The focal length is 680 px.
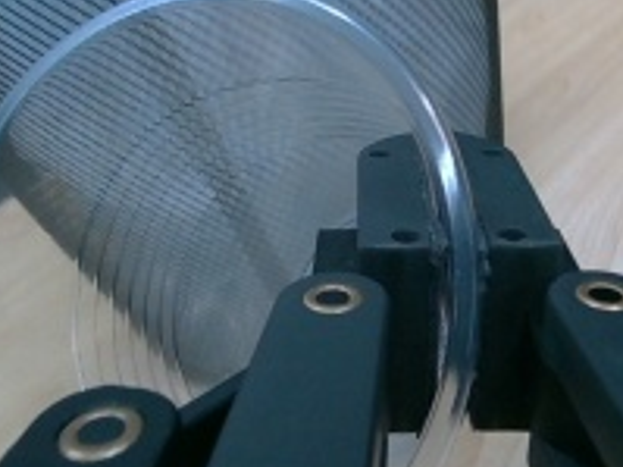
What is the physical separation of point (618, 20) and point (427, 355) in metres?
0.413

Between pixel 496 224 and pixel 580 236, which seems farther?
pixel 580 236

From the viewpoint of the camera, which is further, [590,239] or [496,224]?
[590,239]

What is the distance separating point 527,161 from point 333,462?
32.3 centimetres

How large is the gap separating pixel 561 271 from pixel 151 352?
0.129m

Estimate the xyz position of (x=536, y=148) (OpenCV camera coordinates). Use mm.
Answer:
(123, -46, 358)

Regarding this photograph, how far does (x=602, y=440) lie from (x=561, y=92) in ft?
1.176

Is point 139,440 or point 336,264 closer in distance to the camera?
point 139,440

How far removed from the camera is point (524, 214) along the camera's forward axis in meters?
0.093

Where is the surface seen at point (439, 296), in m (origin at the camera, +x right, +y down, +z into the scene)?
(0.017, 0.008, 0.090)

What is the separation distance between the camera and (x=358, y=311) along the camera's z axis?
76mm

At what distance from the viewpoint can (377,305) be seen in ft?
0.253

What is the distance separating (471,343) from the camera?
0.290 feet

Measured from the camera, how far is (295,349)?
7.0cm

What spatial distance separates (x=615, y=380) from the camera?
6.2cm

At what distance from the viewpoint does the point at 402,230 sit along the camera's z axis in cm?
9.0

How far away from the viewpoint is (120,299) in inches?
7.40
